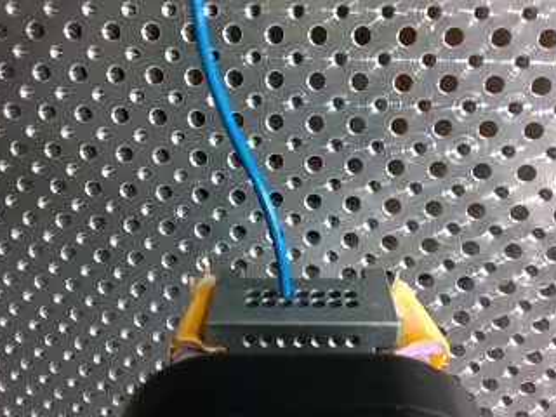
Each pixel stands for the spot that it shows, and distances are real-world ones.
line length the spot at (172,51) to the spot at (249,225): 9.4 cm
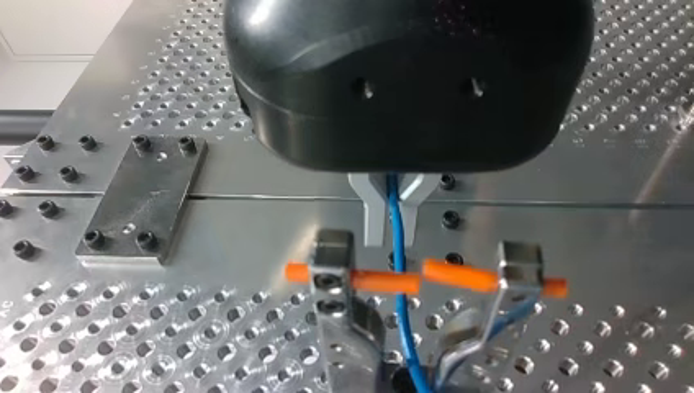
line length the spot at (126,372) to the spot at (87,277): 6.6 cm
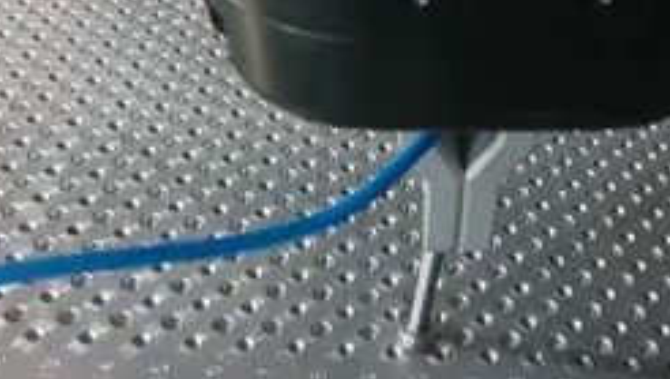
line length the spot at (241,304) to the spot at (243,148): 10.9 cm
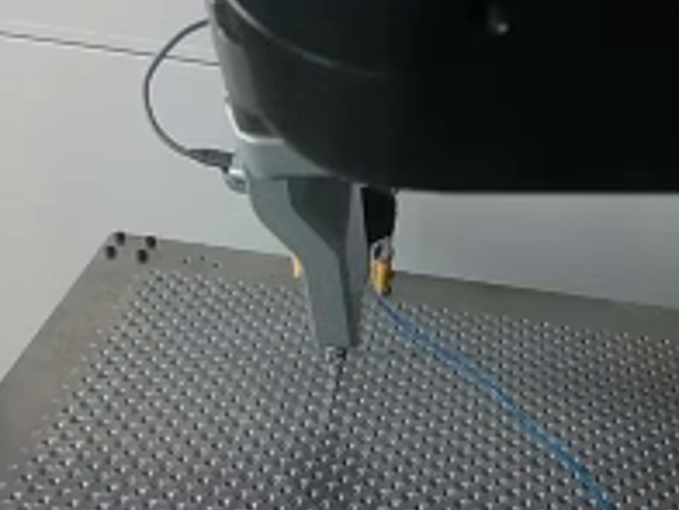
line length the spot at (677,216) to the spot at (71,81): 86.7 cm
